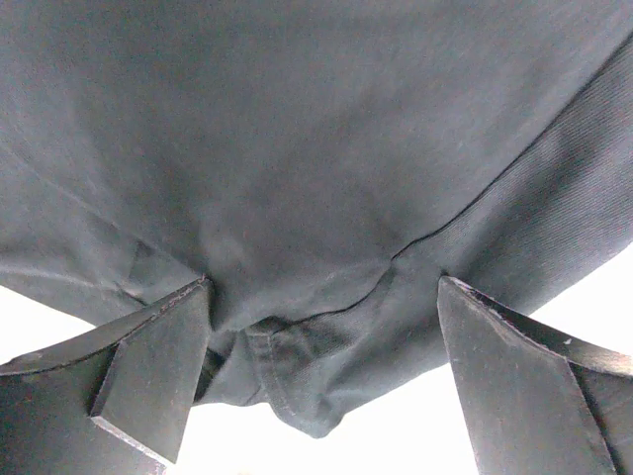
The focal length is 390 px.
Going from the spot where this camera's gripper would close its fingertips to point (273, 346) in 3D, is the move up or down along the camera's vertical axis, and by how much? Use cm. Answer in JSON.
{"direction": "down", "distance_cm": 2.9}

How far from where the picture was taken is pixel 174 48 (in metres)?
0.102

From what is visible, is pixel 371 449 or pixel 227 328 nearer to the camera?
pixel 227 328

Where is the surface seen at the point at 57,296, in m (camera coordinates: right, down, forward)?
(-0.119, 0.026, 0.173)

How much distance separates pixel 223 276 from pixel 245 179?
0.044 metres

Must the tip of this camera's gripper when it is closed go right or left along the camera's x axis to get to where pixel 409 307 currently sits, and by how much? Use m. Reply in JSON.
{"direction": "right", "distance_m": 0.034}

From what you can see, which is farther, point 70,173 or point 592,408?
point 70,173

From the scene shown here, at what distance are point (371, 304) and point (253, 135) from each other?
0.261 feet

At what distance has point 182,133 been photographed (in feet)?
0.392

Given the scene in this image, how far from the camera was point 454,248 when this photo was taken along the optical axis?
136 millimetres

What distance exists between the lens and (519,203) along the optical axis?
12.5cm

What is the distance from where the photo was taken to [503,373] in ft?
0.306

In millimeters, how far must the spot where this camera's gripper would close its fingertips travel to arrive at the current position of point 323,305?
11

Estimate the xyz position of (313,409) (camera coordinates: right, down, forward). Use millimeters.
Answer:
(-4, 84, 189)

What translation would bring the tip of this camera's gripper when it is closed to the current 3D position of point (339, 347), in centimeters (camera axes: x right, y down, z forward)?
(0.7, 2.7, 1.3)

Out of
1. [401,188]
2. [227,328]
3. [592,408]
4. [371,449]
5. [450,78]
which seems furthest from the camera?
[371,449]

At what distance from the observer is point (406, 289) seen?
0.488ft

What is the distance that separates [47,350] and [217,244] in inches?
2.79

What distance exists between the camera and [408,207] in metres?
0.127

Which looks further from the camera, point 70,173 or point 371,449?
point 371,449

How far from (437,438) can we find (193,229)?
0.682 ft

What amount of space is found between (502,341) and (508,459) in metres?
0.028

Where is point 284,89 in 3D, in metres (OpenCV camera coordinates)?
(-0.011, -0.042, 0.109)

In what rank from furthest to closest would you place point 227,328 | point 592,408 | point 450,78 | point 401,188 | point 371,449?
point 371,449 > point 227,328 > point 401,188 > point 450,78 > point 592,408

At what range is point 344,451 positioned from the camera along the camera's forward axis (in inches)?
10.32

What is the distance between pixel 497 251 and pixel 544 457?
0.232 feet

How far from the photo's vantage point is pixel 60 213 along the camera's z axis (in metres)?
0.143
